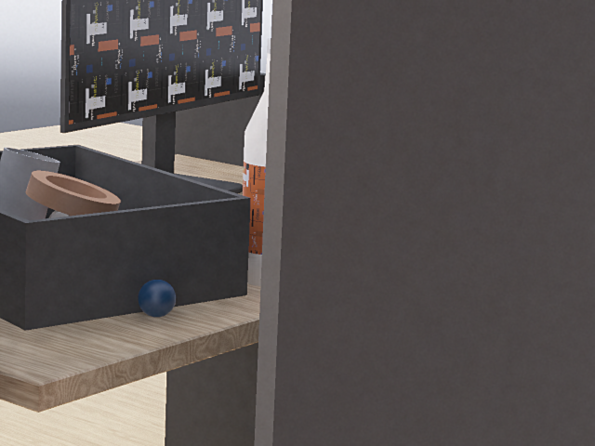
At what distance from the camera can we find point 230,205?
1865 mm

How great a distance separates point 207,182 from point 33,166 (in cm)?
58.3

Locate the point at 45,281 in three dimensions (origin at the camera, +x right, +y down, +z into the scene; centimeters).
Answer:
(-27.5, 6.3, 172.7)

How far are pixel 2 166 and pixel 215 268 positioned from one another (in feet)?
1.061

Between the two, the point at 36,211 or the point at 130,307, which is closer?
the point at 130,307

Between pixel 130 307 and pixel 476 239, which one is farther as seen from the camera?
pixel 130 307

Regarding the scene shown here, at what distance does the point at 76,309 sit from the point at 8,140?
5.940 m

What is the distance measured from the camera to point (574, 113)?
169.6cm

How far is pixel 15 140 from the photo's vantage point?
757.9 centimetres

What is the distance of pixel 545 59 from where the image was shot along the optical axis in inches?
64.01

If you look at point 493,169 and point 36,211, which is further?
point 36,211

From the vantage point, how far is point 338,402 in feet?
4.691

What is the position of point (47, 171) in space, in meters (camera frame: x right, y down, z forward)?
(-0.313, -0.065, 1.988)

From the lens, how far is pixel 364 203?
1409 mm

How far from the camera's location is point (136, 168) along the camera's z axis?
2.057 m

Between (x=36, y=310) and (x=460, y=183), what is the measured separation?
0.501m

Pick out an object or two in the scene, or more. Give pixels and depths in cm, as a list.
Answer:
- ball (156, 298): 177.4 cm
- mug (18, 180): 197.6 cm

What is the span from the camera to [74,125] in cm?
223.4
